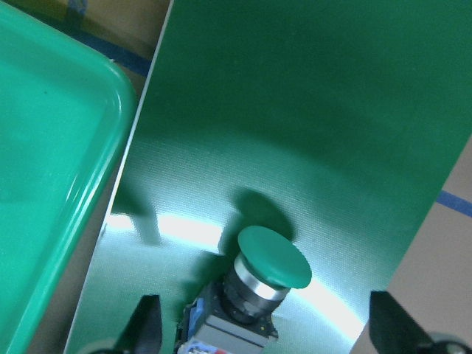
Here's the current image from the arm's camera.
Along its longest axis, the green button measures 4 centimeters.
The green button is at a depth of 15 centimeters.
